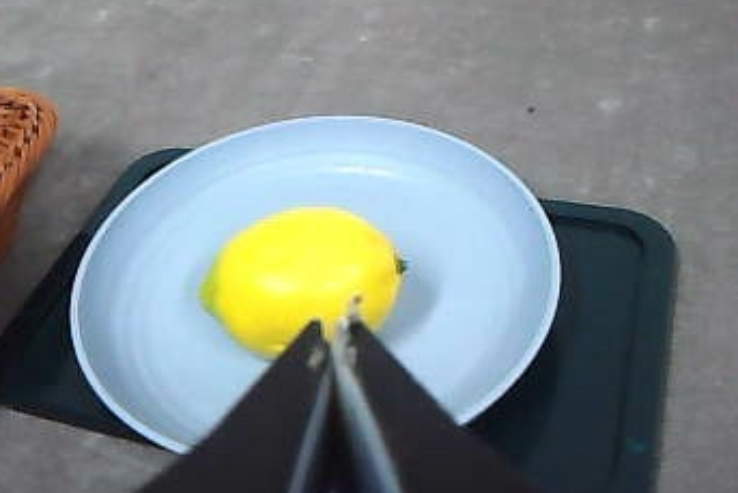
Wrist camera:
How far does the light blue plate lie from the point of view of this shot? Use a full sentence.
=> The scene depth at the light blue plate is 40.1cm.
